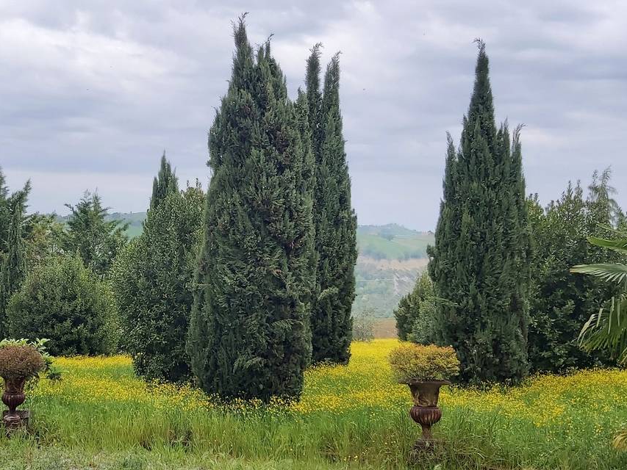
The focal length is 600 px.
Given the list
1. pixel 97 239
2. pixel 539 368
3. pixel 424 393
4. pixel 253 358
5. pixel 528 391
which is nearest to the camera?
pixel 424 393

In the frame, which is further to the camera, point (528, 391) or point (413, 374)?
point (528, 391)

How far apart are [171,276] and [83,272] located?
704 cm

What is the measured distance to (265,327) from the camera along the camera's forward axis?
380 inches

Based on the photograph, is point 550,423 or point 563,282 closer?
point 550,423

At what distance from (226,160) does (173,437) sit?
4.58 metres

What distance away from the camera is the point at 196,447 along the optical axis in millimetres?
7686

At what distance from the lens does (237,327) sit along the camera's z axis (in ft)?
31.7

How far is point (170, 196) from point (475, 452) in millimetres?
7817

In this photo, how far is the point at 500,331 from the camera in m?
12.3

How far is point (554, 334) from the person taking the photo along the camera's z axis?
13.8 metres

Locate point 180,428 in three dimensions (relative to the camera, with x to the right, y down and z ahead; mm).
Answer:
(-1853, 2697, 8344)

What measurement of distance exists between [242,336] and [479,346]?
17.4 ft

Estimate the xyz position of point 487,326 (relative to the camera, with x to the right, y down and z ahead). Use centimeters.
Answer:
(356, 187, 1223)

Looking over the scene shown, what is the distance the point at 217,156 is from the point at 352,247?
7.12m

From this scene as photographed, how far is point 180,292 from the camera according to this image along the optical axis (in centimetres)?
1175

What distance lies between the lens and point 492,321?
484 inches

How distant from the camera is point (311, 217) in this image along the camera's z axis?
10.3m

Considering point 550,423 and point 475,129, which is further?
point 475,129

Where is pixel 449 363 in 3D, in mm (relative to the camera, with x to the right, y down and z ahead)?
(1744, 1645, 7668)

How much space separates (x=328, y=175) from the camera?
16795 millimetres

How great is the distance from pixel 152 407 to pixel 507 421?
5.24 meters

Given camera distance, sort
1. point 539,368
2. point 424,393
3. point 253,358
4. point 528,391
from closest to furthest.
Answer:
point 424,393 → point 253,358 → point 528,391 → point 539,368
